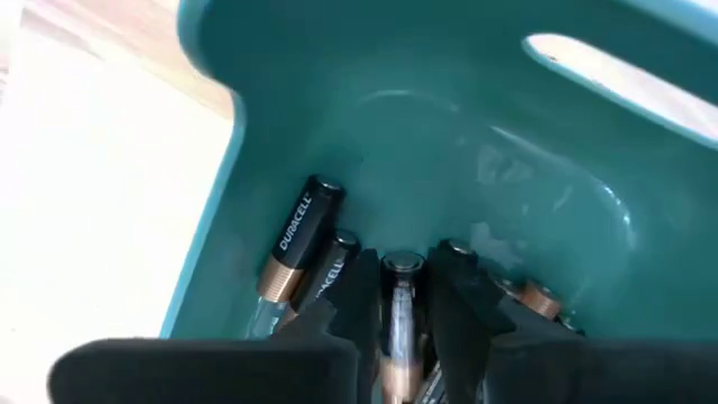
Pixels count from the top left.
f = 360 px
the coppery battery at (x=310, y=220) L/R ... Left
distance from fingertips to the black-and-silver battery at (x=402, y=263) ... 0.012 m
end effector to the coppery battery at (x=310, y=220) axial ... 0.019 m
